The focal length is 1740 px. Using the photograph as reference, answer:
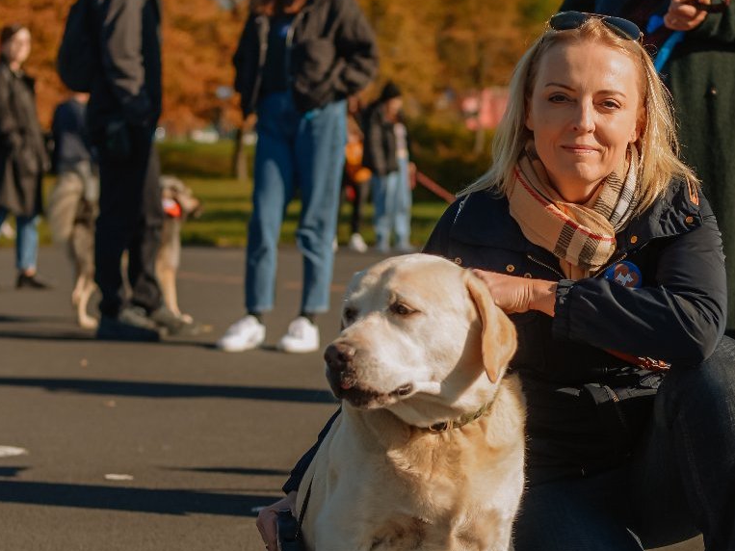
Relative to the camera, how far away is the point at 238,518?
6.00 meters

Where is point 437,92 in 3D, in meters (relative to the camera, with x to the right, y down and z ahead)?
(2.74, -7.12, 67.82)

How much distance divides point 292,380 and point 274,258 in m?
1.19

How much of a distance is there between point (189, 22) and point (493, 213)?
2268 inches

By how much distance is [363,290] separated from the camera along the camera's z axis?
340 cm

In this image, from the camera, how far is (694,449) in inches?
147

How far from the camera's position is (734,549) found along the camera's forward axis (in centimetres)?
373

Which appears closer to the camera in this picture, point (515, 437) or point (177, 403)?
point (515, 437)

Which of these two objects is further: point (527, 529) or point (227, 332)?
point (227, 332)

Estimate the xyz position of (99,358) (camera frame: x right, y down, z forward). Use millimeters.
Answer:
(-1596, 498, 10609)

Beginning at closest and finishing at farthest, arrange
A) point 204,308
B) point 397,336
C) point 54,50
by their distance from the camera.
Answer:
point 397,336 < point 204,308 < point 54,50

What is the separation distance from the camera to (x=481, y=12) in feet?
224

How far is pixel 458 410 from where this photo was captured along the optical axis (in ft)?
11.4

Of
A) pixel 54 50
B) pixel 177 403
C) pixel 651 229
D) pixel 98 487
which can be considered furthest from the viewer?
pixel 54 50

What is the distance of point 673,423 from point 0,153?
12713mm

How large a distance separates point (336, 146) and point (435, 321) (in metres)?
7.12

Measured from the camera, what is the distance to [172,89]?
194ft

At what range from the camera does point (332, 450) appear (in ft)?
11.9

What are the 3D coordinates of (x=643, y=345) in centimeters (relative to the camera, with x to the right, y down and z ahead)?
(59, 15, 372)

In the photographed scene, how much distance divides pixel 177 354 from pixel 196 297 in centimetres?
437

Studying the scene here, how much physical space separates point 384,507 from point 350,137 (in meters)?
19.3

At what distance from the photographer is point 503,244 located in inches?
155
